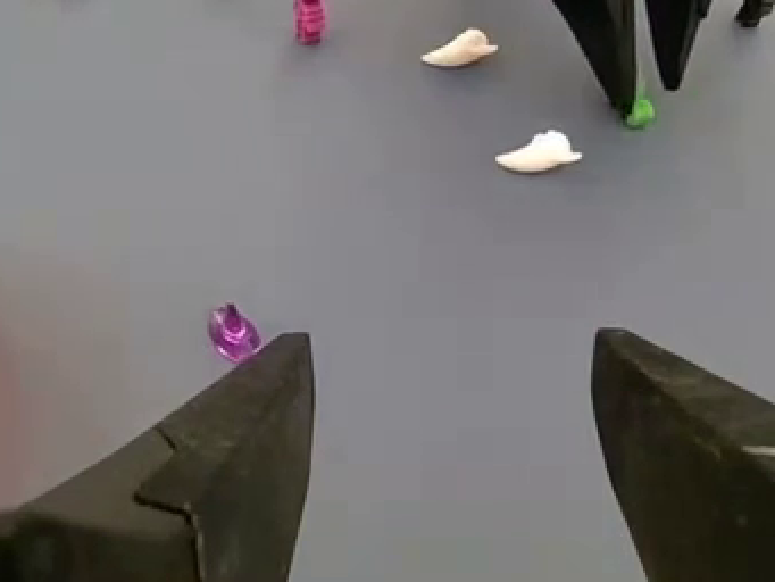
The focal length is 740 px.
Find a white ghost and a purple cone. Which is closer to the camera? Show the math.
White ghost: pixel (548, 151), depth ≈ 31.7 cm
Purple cone: pixel (230, 326), depth ≈ 25.9 cm
Comparison: 25.9 < 31.7
Closer to the camera: purple cone
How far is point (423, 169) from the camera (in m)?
0.316
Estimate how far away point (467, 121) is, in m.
0.336
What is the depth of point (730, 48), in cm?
38.6
